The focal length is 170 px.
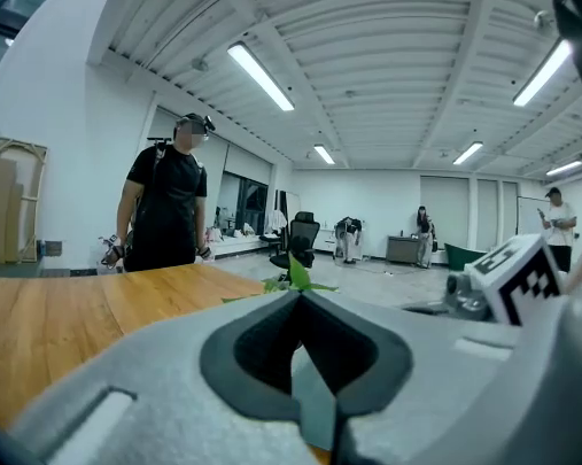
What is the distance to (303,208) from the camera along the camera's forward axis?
214.03 inches

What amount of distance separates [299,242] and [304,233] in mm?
171

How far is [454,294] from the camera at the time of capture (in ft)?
0.426

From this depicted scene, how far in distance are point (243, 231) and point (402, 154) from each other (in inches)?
184.72

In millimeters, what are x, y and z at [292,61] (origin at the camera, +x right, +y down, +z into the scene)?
(-17, -1935, 1418)

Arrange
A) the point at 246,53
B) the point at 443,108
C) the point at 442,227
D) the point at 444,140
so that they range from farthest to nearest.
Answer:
the point at 442,227 → the point at 444,140 → the point at 443,108 → the point at 246,53

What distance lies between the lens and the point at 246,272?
123.14 inches

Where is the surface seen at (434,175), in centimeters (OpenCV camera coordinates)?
(416.9, -156.4, 391.5)

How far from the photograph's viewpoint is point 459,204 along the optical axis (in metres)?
3.707

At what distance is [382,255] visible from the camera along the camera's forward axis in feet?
15.231

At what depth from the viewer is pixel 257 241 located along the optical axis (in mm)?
4768

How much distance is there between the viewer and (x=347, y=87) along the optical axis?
71.97 inches

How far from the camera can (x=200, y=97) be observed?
2.280 m

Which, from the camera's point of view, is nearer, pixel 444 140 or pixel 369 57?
pixel 369 57

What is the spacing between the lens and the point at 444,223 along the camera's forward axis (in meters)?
3.927

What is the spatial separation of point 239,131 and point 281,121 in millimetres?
1061

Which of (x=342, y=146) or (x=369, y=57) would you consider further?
(x=342, y=146)

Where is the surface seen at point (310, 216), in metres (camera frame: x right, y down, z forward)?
(0.310, -0.254, 2.737)

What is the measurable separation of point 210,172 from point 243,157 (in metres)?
1.096

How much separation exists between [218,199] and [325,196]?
306.3 centimetres

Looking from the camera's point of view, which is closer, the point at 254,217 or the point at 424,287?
the point at 424,287

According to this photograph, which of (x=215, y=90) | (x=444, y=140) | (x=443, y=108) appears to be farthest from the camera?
(x=444, y=140)

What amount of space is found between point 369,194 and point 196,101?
4.777 metres
